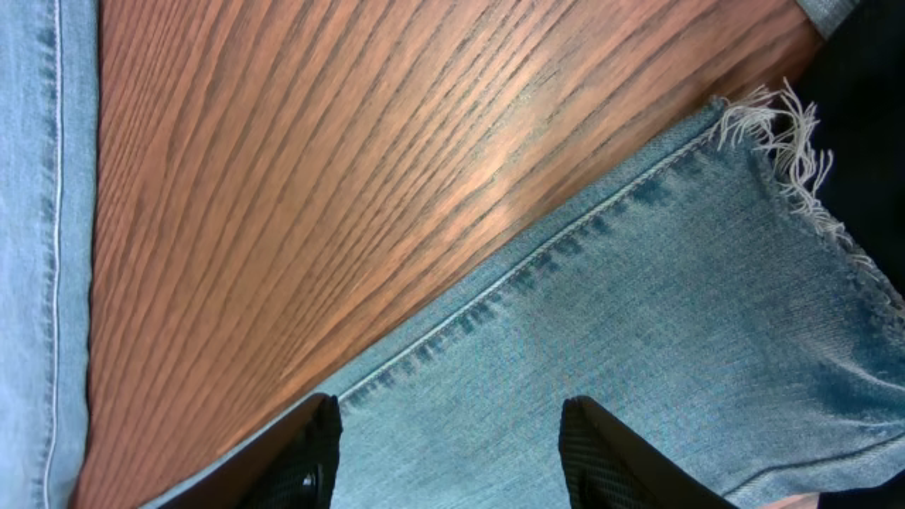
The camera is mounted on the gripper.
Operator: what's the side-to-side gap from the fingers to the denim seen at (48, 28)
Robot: Something like 7.6in left.
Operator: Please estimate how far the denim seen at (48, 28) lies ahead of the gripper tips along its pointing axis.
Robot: 6.7in or so.
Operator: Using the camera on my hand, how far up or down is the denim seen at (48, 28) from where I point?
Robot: I'd say 3.1in up.
